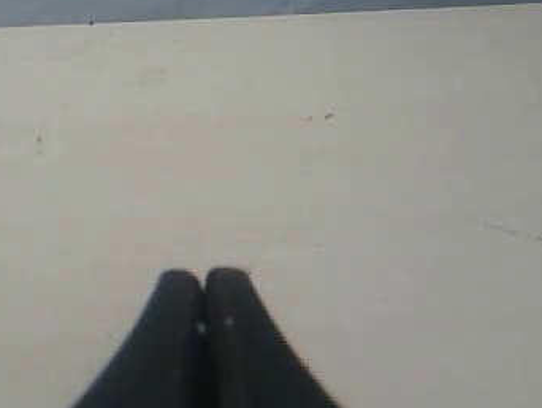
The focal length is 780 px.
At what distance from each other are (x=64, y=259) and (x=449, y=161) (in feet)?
0.828

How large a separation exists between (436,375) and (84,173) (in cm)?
24.3

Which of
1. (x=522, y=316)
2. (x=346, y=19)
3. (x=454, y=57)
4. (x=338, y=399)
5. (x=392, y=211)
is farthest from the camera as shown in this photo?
(x=346, y=19)

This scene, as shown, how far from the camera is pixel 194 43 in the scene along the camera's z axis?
0.644 metres

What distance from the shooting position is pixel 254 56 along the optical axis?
628mm

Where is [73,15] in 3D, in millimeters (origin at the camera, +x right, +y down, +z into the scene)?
(-200, -191, 768)

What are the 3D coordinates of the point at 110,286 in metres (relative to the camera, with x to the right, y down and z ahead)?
(-0.084, 0.043, 0.410)

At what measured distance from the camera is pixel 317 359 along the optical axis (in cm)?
37.9

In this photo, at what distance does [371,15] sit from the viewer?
0.701m

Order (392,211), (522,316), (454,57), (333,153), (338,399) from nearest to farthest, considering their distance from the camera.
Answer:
(338,399), (522,316), (392,211), (333,153), (454,57)

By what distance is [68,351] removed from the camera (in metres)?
0.374

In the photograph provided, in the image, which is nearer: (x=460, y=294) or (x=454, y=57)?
(x=460, y=294)

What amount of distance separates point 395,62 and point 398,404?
0.335 m

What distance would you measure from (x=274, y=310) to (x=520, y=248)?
0.481 ft

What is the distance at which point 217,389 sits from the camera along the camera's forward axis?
0.088 m

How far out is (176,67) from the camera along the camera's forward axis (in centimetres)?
60.9

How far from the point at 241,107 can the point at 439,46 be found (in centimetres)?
19.3

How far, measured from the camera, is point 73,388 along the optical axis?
1.174ft

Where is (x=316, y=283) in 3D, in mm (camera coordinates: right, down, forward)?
(23, 41, 420)

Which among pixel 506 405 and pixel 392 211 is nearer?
pixel 506 405

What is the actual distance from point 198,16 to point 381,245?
1.389 ft

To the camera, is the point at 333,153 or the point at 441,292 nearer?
the point at 441,292

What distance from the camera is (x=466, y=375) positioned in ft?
1.239
